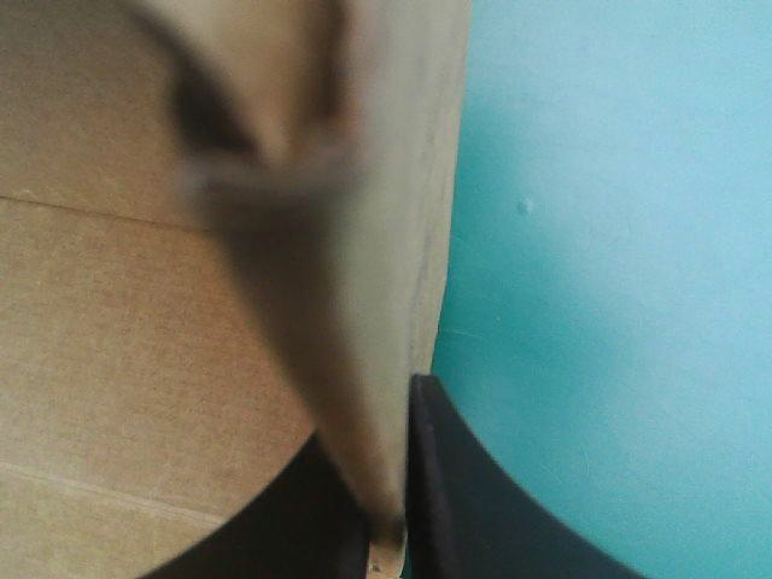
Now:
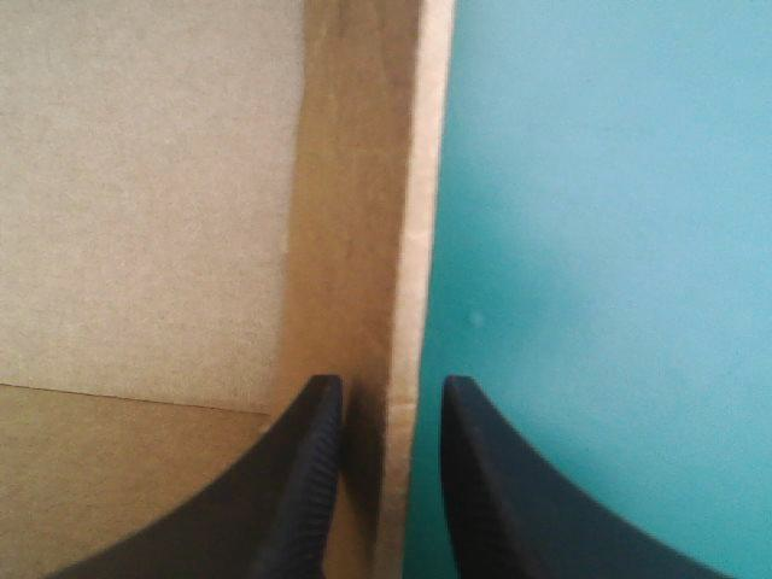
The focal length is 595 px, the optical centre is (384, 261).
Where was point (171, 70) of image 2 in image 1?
out of view
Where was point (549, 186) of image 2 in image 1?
[605, 68]
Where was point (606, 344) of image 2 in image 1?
[655, 214]
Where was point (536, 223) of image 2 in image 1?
[592, 103]
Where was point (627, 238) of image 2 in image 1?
[678, 114]
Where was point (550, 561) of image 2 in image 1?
on the gripper
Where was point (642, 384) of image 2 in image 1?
[690, 252]
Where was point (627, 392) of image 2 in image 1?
[675, 260]
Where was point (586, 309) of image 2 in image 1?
[638, 181]
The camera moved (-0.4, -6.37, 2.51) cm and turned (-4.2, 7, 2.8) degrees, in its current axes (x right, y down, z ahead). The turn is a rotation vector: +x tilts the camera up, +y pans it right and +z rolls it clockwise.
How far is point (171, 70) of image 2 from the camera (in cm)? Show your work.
Same point in image 1: out of view, so can't triangulate
Depth by eye ~ 19.8 cm
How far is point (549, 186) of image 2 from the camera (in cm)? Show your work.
Same point in image 1: (605, 68)
Lens distortion: small
Without the rotation = (605, 68) rotated by (4.2, -7, -2.8) degrees = (520, 18)
Disparity in y = 18 - 186 = -168 px
Pixels from centre = 18 - 261 = -243 px
Depth = (focal length * move down - pixels from centre * move ahead) / disparity = (595 * (-6.37) - (-243) * 2.51) / (-168) = (-3790.15 - (-609.93)) / (-168) = -3180.22 / (-168) = 18.9 cm
